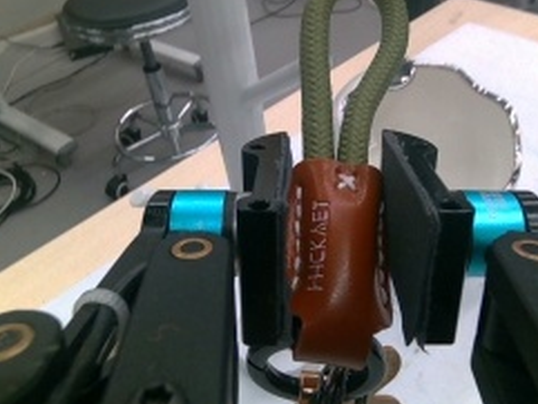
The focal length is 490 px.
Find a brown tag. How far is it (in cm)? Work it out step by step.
Pixel: (335, 273)
Opposite edges: (329, 162), (344, 365)
Apparent size = √((344 - 329)² + (365 - 162)²) = 204 px
Physical size ≈ 4.0 cm
Depth = focal length · physical size / apparent size = 490 · 4.0 / 204 = 9.6 cm
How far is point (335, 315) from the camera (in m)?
0.092
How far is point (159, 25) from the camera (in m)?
1.034
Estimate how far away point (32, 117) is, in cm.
167.7
